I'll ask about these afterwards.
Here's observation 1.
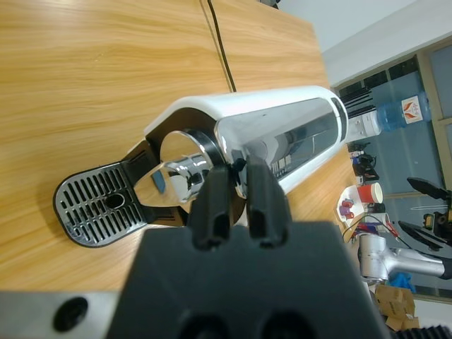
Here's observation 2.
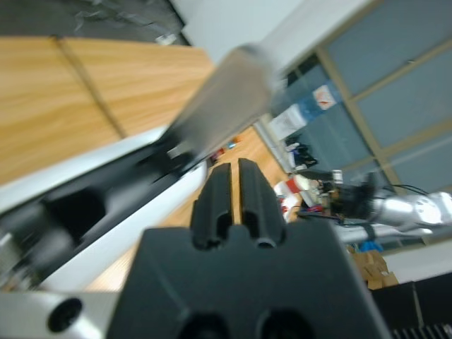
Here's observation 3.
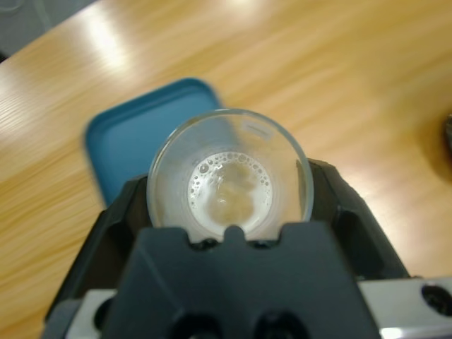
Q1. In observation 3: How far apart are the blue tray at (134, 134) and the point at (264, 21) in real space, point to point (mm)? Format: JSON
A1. {"estimate_mm": 200}

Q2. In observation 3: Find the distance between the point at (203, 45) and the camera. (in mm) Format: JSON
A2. {"estimate_mm": 246}

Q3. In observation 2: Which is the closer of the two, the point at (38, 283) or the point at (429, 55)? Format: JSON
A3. {"estimate": "point at (38, 283)"}

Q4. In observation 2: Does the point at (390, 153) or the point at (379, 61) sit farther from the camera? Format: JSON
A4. {"estimate": "point at (390, 153)"}

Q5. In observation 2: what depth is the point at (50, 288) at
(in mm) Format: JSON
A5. {"estimate_mm": 131}

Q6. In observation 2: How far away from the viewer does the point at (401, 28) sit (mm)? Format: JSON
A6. {"estimate_mm": 1827}

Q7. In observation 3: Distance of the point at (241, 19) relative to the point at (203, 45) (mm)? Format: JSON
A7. {"estimate_mm": 53}

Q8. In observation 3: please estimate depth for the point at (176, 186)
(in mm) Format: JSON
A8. {"estimate_mm": 105}

